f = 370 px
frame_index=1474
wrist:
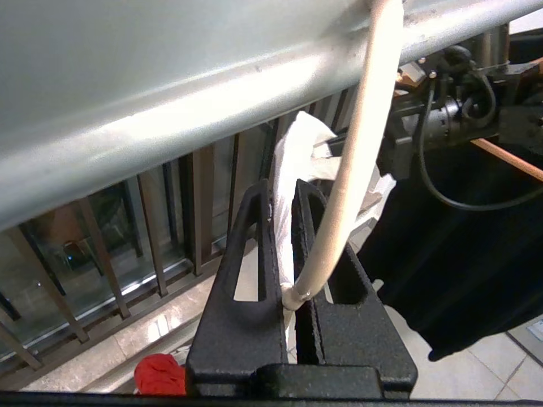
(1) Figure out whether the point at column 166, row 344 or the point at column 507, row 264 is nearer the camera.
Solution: point at column 507, row 264
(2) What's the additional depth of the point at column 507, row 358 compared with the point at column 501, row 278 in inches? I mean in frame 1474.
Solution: 28.9
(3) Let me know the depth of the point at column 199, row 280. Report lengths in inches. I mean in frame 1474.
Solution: 47.5
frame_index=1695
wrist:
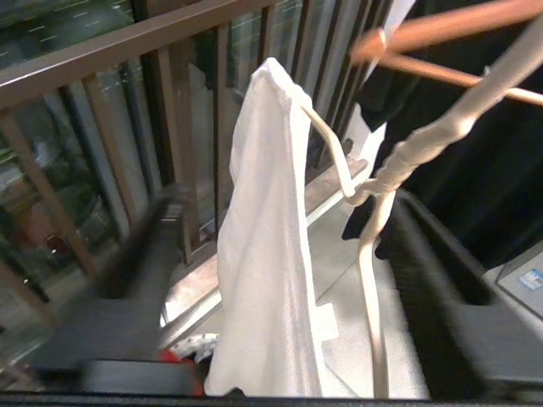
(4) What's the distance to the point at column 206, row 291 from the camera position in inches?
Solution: 46.8
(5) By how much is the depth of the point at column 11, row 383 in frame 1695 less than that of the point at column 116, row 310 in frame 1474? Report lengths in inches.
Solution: 7.2
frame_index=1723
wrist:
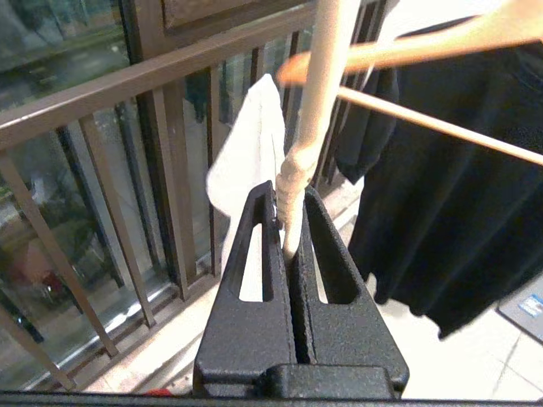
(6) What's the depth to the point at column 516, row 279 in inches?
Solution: 25.7
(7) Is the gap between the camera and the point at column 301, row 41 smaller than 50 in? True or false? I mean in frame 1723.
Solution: True
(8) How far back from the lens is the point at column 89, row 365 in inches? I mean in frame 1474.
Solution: 39.7
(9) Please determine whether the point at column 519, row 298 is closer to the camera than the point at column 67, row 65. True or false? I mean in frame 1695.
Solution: False
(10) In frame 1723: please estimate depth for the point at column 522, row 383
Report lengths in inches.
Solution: 52.7
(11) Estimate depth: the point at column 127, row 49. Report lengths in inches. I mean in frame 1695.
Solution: 19.5
